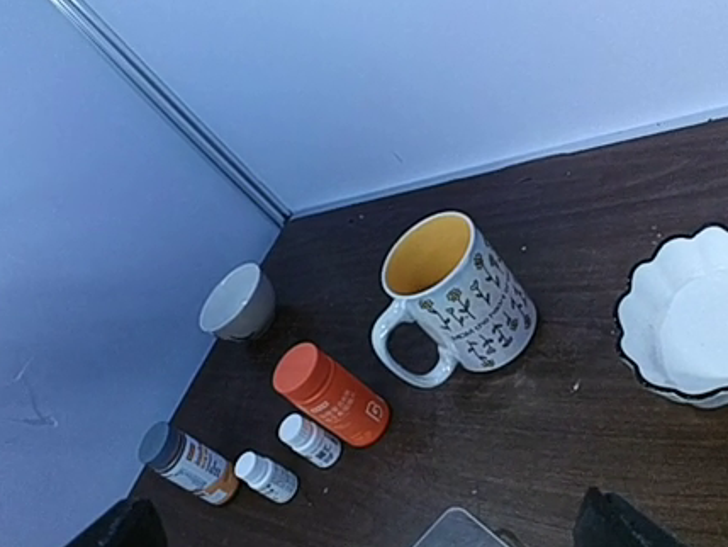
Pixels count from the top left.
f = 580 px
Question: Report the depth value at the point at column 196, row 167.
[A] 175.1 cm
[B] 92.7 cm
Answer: [B] 92.7 cm

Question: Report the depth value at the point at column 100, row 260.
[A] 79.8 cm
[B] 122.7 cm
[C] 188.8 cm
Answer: [A] 79.8 cm

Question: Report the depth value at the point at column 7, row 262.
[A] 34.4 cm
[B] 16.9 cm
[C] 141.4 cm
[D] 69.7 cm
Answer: [D] 69.7 cm

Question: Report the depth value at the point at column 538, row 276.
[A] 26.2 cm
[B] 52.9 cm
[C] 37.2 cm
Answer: [B] 52.9 cm

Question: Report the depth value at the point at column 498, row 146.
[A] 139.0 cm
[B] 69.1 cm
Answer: [B] 69.1 cm

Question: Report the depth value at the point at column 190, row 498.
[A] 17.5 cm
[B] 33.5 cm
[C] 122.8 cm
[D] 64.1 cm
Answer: [D] 64.1 cm

